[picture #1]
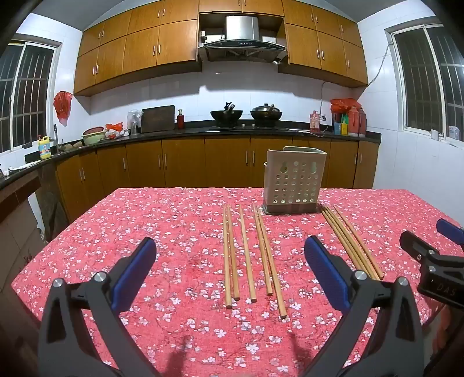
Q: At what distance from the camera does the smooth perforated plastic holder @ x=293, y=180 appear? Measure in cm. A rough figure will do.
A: 36
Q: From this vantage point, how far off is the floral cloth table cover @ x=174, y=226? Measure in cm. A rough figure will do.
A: 34
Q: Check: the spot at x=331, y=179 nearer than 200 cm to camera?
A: yes
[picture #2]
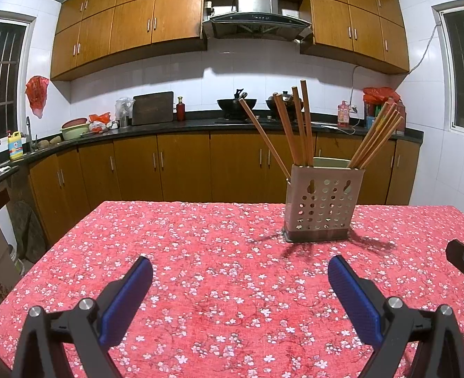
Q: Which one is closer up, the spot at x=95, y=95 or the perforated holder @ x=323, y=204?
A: perforated holder @ x=323, y=204
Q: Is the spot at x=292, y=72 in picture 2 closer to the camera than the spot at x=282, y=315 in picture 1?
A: no
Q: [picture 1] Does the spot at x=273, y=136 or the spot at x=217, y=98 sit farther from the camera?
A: spot at x=217, y=98
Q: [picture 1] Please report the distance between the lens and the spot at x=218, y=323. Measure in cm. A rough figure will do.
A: 16
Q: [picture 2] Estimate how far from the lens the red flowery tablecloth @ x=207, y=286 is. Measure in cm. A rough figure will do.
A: 27
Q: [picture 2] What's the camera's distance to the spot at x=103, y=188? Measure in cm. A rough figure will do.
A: 155
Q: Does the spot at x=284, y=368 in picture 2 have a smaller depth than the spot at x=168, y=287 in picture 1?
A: yes
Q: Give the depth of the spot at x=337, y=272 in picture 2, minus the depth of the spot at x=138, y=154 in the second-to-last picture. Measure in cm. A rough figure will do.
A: -135
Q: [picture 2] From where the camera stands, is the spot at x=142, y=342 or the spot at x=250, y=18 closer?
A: spot at x=142, y=342
